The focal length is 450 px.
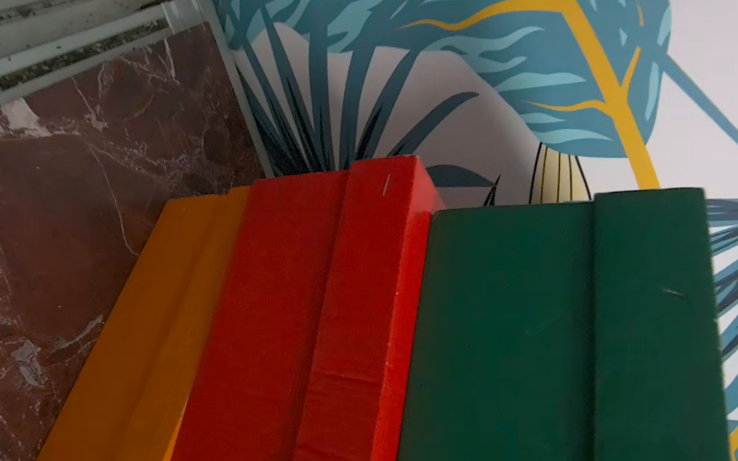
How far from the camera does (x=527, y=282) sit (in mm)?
226

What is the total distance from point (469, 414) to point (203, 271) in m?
0.192

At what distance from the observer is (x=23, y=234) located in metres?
0.269

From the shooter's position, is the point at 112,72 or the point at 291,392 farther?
the point at 112,72

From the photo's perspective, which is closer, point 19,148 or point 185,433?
point 185,433

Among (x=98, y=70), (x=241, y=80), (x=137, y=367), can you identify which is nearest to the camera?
(x=137, y=367)

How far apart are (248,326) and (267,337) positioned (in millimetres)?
16

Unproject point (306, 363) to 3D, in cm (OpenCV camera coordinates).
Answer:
(-3.4, 6.6, 23.3)

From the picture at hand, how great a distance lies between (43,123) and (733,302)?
0.583 meters

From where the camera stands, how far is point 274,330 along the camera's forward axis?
0.250 m

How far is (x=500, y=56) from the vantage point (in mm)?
403

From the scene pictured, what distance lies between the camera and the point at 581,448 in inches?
7.41

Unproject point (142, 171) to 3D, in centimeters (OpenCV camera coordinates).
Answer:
(-19.0, -4.6, 35.5)

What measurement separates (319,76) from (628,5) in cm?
25.8

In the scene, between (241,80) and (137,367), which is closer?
(137,367)

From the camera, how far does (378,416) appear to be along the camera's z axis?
0.661ft

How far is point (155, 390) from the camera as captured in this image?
0.260 metres

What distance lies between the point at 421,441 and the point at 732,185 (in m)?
0.344

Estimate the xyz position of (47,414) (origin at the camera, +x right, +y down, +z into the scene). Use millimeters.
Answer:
(-222, 119, 280)

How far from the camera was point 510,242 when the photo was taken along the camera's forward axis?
9.41 inches

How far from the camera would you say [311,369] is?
22.4 cm

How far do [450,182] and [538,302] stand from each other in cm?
27.0

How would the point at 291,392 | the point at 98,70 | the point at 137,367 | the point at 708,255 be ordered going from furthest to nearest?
the point at 98,70 > the point at 137,367 > the point at 291,392 > the point at 708,255
